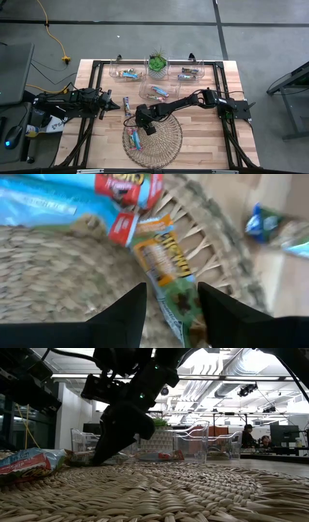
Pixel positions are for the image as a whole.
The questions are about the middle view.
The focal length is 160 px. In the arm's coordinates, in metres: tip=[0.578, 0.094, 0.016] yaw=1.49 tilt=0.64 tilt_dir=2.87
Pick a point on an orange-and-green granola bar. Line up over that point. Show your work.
Orange-and-green granola bar: pixel (166, 270)
Where the gripper would land: (173, 287)
Offset right in the picture ~ -0.008 m
Offset up in the picture ~ 0.009 m
Picture right, in the arm's axes = (cos(yaw), sin(yaw)) = (cos(1.49), sin(1.49)) = (0.081, 0.997)
Picture up, in the arm's axes = (-sin(yaw), cos(yaw)) = (-0.997, 0.081)
Move = offset right * picture right + offset up * picture up = -0.008 * (0.081, 0.997) + 0.009 * (-0.997, 0.081) = (-0.010, -0.007) m
Goal = tip + move = (0.578, 0.094) + (-0.010, -0.007) = (0.568, 0.087) m
Length of the move = sqrt((-0.010)**2 + (-0.007)**2) = 0.012 m
Lined up to begin with (within 0.02 m)? 0.012 < 0.02, so yes
